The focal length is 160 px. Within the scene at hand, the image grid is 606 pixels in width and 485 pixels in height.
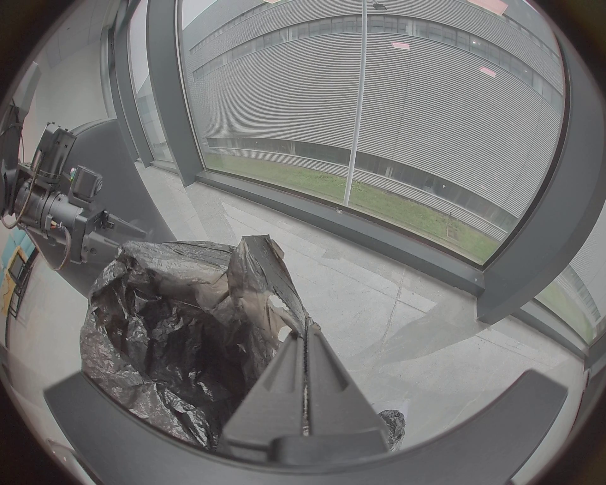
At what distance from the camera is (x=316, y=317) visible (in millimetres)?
341

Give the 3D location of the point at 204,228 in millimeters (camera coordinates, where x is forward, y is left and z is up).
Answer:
(553, 358, 55)

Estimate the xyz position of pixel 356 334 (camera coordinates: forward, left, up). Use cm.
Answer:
(30.8, -11.4, -19.0)

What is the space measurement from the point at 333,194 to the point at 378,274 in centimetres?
28.0

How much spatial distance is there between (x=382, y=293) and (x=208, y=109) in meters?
0.990

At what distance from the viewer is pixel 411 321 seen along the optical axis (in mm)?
309

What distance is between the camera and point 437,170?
11.68 inches

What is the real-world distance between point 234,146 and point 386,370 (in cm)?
90.1

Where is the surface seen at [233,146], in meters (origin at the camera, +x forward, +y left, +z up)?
(0.629, 0.303, 0.430)

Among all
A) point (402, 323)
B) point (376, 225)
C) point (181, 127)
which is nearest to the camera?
point (402, 323)

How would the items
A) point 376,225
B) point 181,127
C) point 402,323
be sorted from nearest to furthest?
point 402,323, point 376,225, point 181,127

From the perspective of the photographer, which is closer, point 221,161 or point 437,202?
point 437,202

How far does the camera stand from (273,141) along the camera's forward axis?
0.510 m

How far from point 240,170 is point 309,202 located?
0.399 metres

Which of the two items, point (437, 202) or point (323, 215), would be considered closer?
point (437, 202)

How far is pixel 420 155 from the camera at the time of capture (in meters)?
0.302

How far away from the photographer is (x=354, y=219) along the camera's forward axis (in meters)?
0.482

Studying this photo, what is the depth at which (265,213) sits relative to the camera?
1.933 ft

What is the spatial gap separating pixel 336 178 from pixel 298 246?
9.32 inches

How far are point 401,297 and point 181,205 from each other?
3.124 feet

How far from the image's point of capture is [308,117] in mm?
395

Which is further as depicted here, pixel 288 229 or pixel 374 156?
pixel 288 229

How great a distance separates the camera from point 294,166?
1.739 feet
